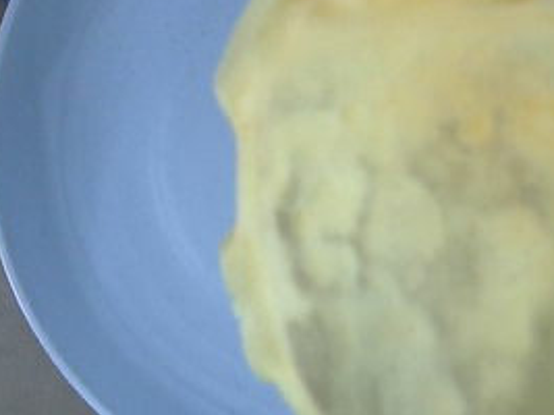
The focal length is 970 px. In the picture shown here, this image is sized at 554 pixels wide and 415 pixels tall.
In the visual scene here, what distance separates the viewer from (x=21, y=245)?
273mm

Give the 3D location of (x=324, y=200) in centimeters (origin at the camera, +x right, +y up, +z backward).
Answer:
(0.7, 0.1, -15.1)

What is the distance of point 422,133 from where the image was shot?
0.147 meters

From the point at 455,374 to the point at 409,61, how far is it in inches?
1.94

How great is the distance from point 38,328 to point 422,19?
6.38 inches

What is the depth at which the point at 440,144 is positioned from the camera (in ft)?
0.479

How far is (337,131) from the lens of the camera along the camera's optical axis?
153 millimetres

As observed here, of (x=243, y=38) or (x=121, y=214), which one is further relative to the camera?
(x=121, y=214)

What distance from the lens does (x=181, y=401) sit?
28.5 centimetres

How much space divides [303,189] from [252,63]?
0.025 m

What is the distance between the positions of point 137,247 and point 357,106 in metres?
0.145

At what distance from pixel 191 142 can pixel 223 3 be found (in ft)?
0.133

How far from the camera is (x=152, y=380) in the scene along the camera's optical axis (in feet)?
0.931

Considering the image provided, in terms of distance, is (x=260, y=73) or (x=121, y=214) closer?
(x=260, y=73)

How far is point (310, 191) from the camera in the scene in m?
0.153

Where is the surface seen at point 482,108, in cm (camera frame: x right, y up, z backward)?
(3.2, 1.5, -14.6)

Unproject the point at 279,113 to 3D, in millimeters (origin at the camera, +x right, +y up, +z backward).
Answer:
(0, 15, -159)

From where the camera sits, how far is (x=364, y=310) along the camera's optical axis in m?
0.148

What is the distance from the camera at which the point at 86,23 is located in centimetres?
27.1
